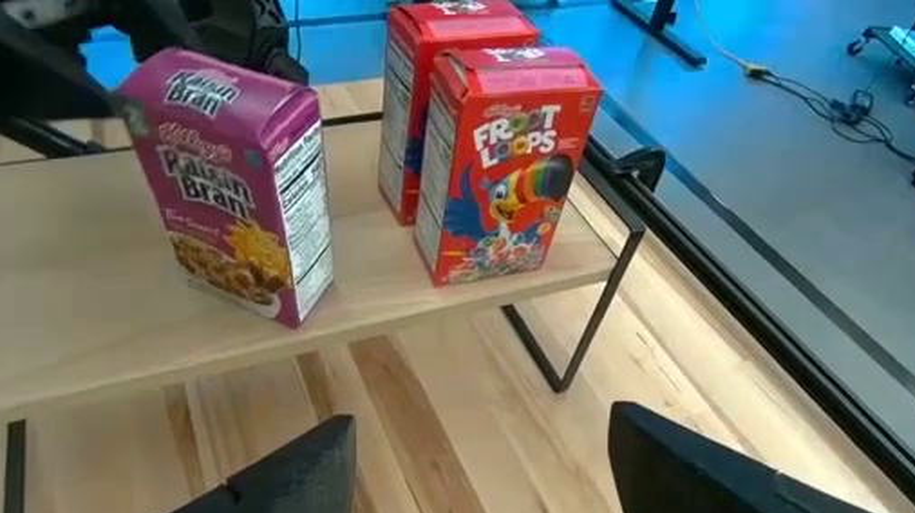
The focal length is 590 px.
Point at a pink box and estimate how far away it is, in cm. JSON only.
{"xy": [235, 185], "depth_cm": 24.9}
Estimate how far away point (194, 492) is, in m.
0.407
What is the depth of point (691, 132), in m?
2.620
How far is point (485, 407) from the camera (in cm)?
47.8
